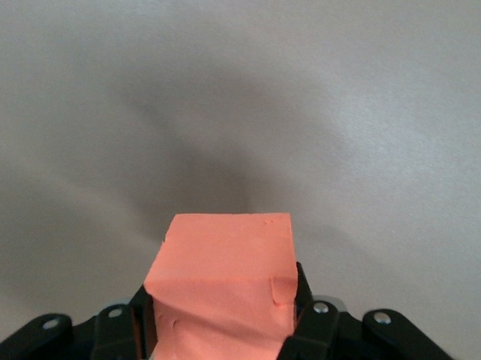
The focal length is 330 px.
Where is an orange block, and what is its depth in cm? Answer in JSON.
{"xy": [220, 281], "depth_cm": 12.4}
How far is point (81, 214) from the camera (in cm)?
25.8
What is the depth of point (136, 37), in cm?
23.1
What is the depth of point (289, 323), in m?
0.125
